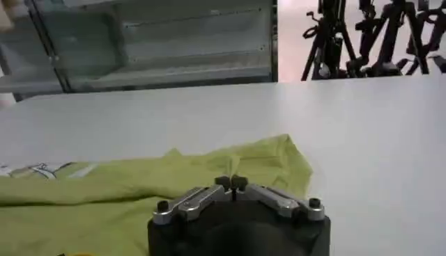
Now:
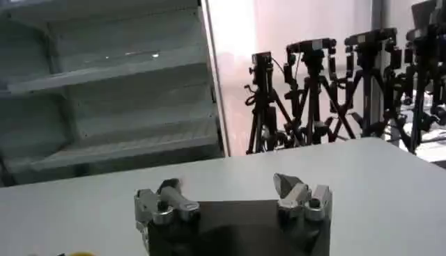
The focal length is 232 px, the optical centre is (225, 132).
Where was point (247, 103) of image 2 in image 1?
[306, 35]
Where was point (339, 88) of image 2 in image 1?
[426, 23]
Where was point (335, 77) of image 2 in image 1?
[426, 6]
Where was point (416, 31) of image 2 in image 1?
out of view
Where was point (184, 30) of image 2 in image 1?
out of view
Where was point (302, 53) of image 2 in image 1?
out of view
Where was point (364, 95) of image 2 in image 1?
out of view
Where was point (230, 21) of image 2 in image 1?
out of view
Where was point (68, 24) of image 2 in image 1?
out of view
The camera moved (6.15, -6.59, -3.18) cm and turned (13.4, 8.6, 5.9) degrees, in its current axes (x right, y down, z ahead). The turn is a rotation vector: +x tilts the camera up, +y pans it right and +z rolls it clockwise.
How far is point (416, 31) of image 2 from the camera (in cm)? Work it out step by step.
Match in image 1: out of view, so can't triangulate
Depth ≈ 111.0 cm
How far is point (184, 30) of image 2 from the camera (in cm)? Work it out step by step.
Match in image 1: out of view, so can't triangulate
Depth ≈ 132.2 cm
